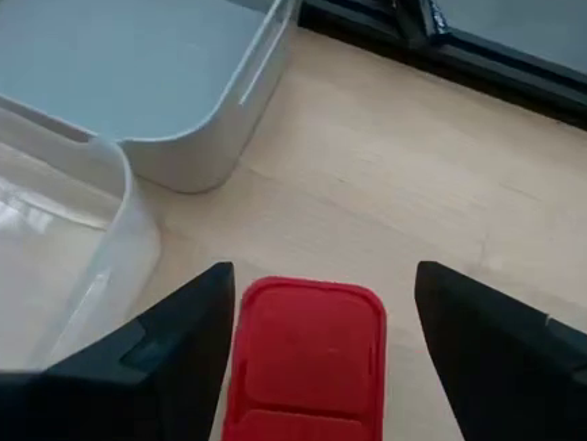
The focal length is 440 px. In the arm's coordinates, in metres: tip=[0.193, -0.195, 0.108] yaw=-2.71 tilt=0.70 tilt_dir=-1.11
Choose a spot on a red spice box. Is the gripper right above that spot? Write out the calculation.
Red spice box: at (306, 356)
Where the gripper would land: (317, 302)
Error right in the picture ~ -0.004 m
Error up in the picture ~ -0.017 m
Picture right, in the arm's axes = (cos(yaw), sin(yaw)) = (cos(-2.71), sin(-2.71)) = (-0.908, -0.418)
Picture up, in the arm's axes = (-sin(yaw), cos(yaw)) = (0.418, -0.908)
Move = error right * picture right + error up * picture up = -0.004 * (-0.908, -0.418) + (-0.017) * (0.418, -0.908) = (-0.003, 0.017) m
Target = tip + move = (0.193, -0.195) + (-0.003, 0.017) = (0.190, -0.178) m
Distance to move = sqrt((-0.003)**2 + 0.017**2) = 0.017 m
Lined up (within 0.02 m)? 0.017 < 0.02, so yes
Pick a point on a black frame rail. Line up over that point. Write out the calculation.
Black frame rail: at (529, 92)
Where the gripper would land: (317, 302)
Error right in the picture ~ 0.124 m
Error up in the picture ~ 0.123 m
Picture right, in the arm's axes = (cos(yaw), sin(yaw)) = (cos(-2.71), sin(-2.71)) = (-0.908, -0.418)
Picture up, in the arm's axes = (-sin(yaw), cos(yaw)) = (0.418, -0.908)
Move = error right * picture right + error up * picture up = 0.124 * (-0.908, -0.418) + 0.123 * (0.418, -0.908) = (-0.061, -0.164) m
Target = tip + move = (0.193, -0.195) + (-0.061, -0.164) = (0.132, -0.359) m
Distance to move = sqrt((-0.061)**2 + (-0.164)**2) = 0.175 m
Lined up already (within 0.02 m)? 0.175 >= 0.02, so no
